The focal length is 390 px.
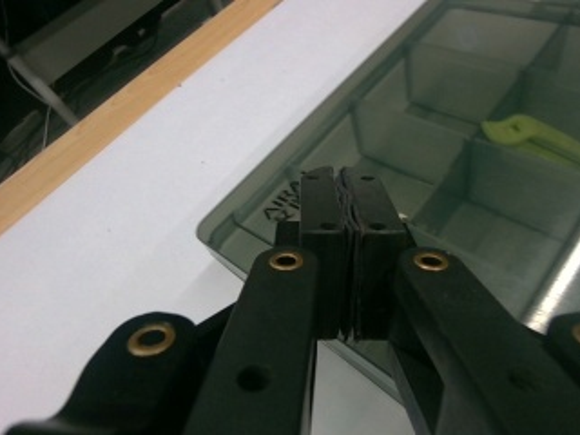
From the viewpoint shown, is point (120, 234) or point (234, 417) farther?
point (120, 234)

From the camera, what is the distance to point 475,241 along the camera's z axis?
17.1 cm

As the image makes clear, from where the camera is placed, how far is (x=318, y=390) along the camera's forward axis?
158 mm

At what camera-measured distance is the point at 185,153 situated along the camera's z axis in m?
0.27

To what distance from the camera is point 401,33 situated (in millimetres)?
207

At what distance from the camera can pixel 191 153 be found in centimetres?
27.1

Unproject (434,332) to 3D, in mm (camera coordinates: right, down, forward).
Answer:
(23, 18, 62)

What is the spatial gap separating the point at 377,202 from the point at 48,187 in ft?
1.06

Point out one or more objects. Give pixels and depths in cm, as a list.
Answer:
- lid (506, 154): 14.7 cm

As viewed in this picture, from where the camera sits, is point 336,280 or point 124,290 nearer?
point 336,280

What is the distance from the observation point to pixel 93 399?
0.05 meters

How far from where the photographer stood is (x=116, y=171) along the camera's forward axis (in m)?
0.28

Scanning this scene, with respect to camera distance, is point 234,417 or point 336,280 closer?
point 234,417

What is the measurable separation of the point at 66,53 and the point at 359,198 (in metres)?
1.66

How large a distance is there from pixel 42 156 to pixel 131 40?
1844mm

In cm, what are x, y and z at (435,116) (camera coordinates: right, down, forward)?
(8.4, -5.8, 22.0)

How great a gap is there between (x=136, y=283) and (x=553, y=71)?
22.8 centimetres

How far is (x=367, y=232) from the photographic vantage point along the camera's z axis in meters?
0.08
